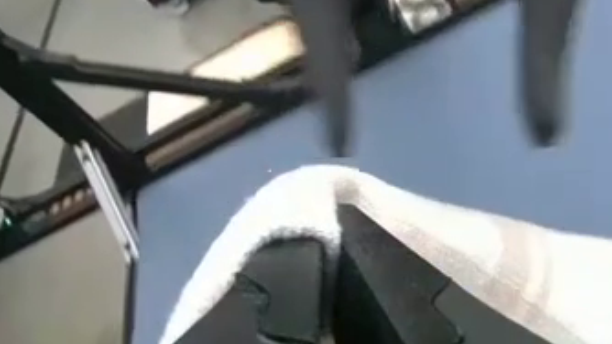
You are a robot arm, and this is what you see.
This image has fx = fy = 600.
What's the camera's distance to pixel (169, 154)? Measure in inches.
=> roughly 30.1 in
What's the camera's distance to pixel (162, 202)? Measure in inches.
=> roughly 28.8 in
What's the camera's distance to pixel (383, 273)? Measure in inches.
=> roughly 3.1 in
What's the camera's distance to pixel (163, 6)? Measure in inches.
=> roughly 117.4 in
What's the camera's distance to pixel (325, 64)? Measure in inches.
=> roughly 5.1 in
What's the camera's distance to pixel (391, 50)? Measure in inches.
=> roughly 26.6 in
